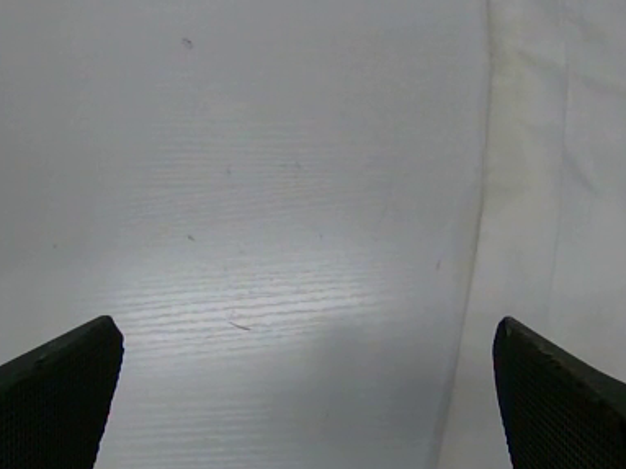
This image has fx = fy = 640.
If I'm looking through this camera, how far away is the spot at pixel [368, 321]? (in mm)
352 mm
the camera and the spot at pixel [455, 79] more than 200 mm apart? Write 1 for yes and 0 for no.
1
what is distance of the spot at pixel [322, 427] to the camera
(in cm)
34.5 cm
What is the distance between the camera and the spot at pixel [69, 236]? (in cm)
36.4 cm
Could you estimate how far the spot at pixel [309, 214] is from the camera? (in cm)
36.2 cm
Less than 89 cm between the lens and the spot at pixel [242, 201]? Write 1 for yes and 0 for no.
1
